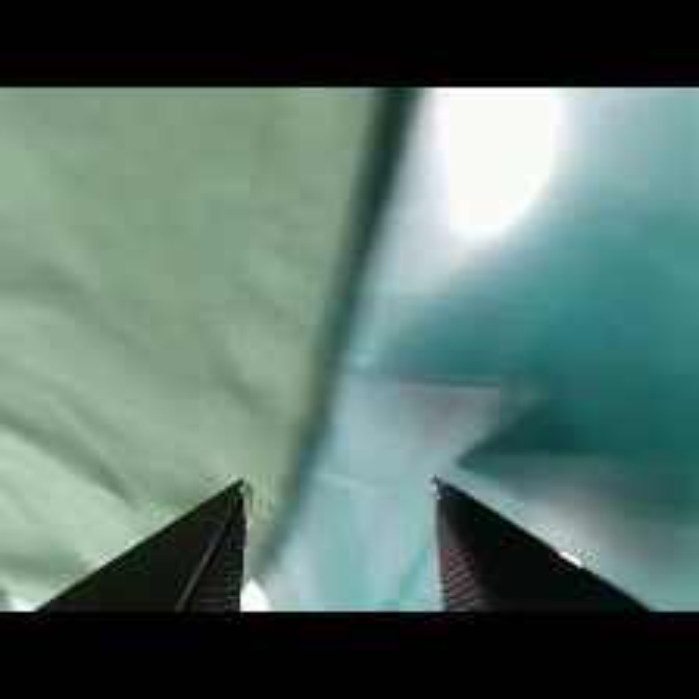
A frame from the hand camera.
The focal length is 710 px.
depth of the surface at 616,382 It's 13.2 cm away.
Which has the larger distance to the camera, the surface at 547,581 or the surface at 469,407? The surface at 469,407 is more distant.
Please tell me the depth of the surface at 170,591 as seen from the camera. Roughly 11.3 cm from the viewpoint.
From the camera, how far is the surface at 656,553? Close to 14.6 cm.
